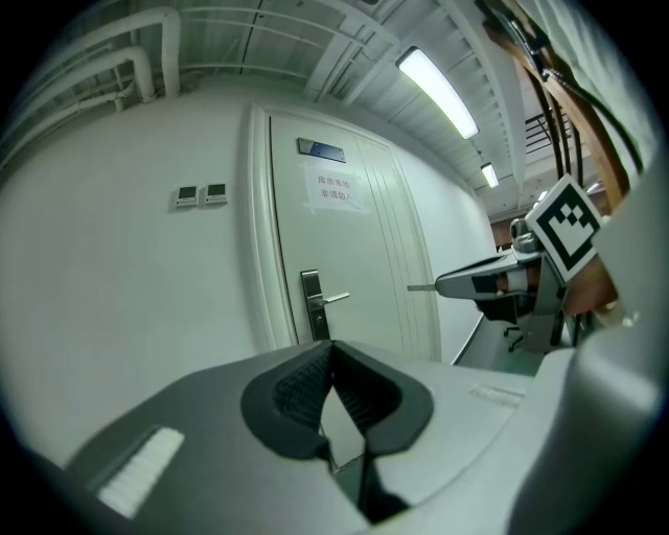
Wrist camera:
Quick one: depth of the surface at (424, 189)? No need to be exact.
Approx. 117 cm
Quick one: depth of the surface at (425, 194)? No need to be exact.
Approx. 116 cm
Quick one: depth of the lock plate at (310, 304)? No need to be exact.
Approx. 57 cm
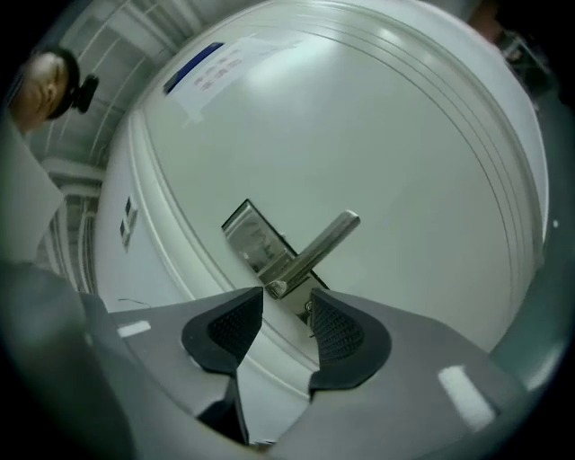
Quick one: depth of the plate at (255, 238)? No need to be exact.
Approx. 20 cm
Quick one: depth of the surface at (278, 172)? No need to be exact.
Approx. 20 cm
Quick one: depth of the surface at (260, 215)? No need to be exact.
Approx. 20 cm
